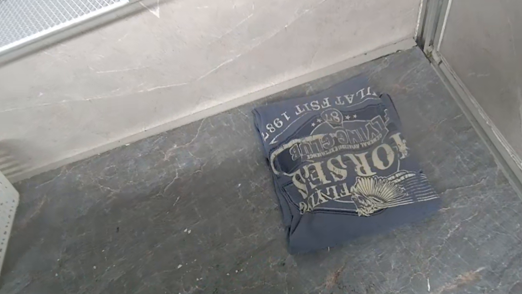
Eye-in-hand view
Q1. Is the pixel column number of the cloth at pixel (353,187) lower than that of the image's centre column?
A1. No

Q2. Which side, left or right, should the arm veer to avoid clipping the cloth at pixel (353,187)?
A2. Left

